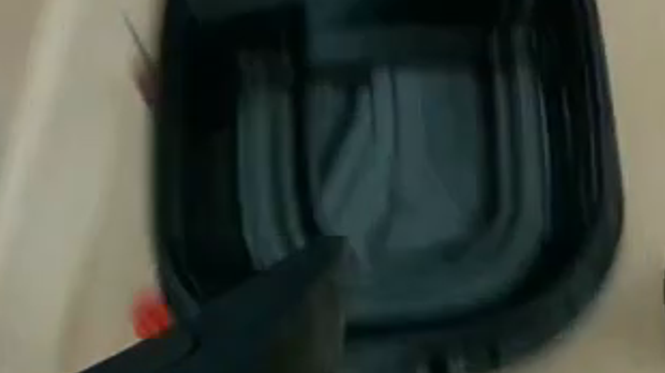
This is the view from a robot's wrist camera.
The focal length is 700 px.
closest between point (x=434, y=279) and point (x=7, y=198) = Point (x=434, y=279).
point (x=228, y=254) z distance from camera = 24 cm.
estimated depth of point (x=239, y=217) = 26 cm.
point (x=427, y=148) distance from viewpoint = 27 cm.
point (x=481, y=73) z-depth = 28 cm.
depth reading for point (x=460, y=88) = 27 cm.
